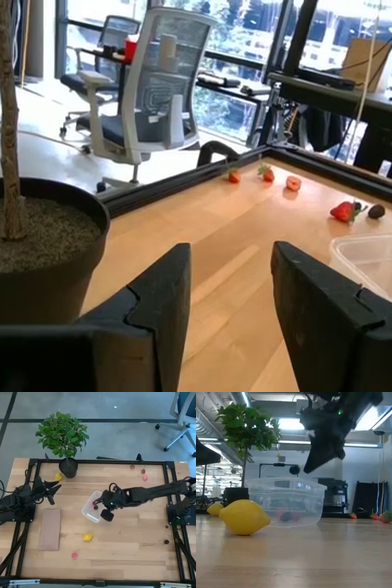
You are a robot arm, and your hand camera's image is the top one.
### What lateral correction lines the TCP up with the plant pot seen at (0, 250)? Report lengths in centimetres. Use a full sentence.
Laterally, the plant pot seen at (0, 250) lies away from the gripper tips by 13.8 centimetres to the left.

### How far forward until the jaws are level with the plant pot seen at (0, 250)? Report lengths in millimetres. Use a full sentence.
The fingertips would draw even with the plant pot seen at (0, 250) after a forward move of 104 millimetres.

